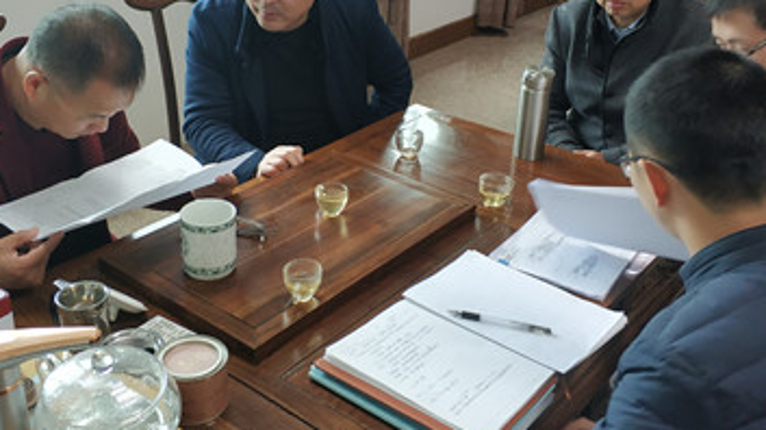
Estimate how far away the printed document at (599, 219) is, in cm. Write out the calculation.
Edges: (528, 184), (688, 257)
Physical span ≈ 30.9 cm
Span in the image = √((688 − 528)² + (257 − 184)²) = 176 px
Focal length ≈ 850 px
Distance = focal length × physical span / span in the image = 850 × 30.9 / 176 = 149.2 cm
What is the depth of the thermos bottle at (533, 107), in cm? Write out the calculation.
Edges: (538, 65), (527, 161)
Physical span ≈ 21.5 cm
Span in the image = √((538 − 527)² + (161 − 65)²) = 97 px
Distance = focal length × physical span / span in the image = 850 × 21.5 / 97 = 188.4 cm
